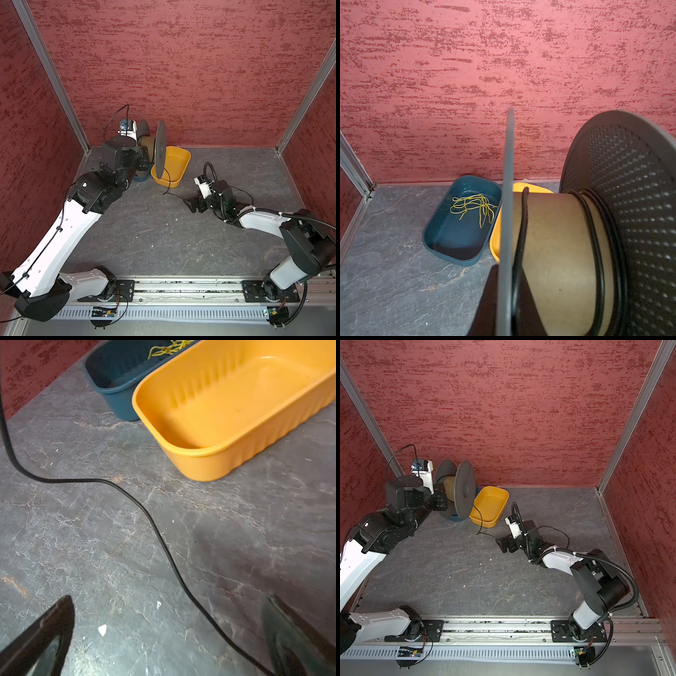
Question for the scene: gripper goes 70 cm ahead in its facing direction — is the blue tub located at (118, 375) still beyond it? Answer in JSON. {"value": false}
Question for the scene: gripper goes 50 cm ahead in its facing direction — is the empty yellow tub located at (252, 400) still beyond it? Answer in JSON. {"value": false}
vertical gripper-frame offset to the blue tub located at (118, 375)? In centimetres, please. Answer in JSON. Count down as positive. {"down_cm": -10.9}
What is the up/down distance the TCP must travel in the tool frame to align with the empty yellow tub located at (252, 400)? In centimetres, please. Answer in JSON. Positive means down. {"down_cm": -7.3}
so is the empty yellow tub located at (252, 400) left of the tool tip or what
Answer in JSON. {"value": false}
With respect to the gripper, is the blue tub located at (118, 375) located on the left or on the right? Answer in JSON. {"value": "left"}
